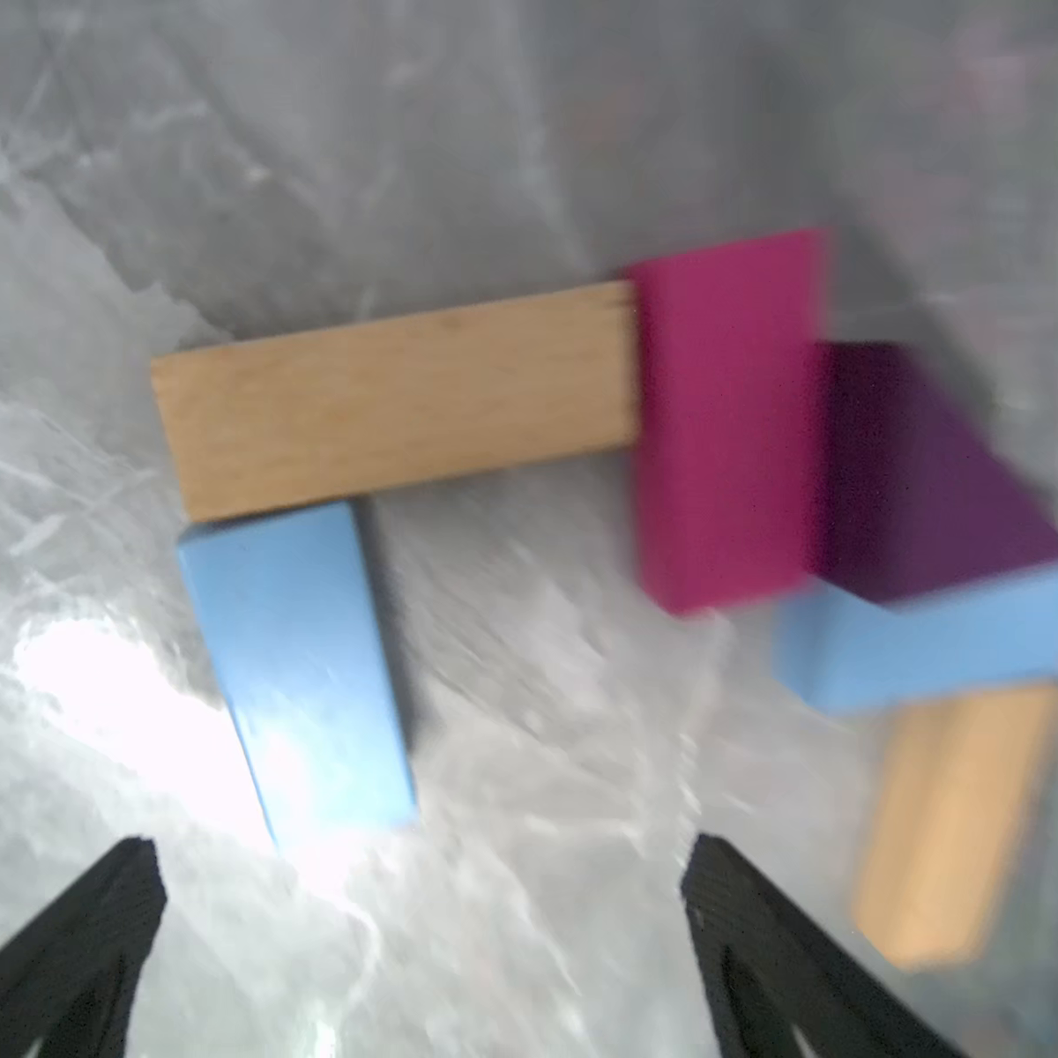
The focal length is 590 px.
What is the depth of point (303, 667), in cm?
10.6
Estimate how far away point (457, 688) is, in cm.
12.7
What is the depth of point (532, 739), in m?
0.13
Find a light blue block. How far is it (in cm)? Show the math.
Location: (297, 679)
Edge pixels: (268, 514), (343, 840)
Span in pixels = sqrt((343 - 268)^2 + (840 - 514)^2) = 335 px
Actual span: about 6.2 cm
Distance from the camera = focal length * actual span / span in pixels = 590 * 6.2 / 335 = 10.9 cm
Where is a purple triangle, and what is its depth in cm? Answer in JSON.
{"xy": [926, 476], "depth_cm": 9.8}
